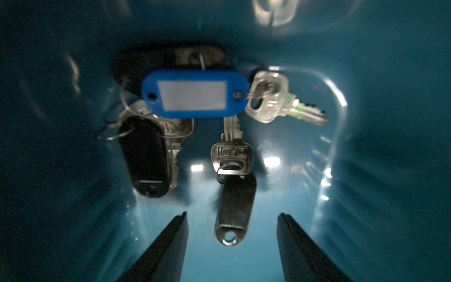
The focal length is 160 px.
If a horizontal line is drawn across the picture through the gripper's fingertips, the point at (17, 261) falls below it.
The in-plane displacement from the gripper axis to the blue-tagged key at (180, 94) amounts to 1 inch to the left and 3 inches up.
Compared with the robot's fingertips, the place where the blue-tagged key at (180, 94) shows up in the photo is higher.
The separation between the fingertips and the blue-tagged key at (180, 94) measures 3 inches.
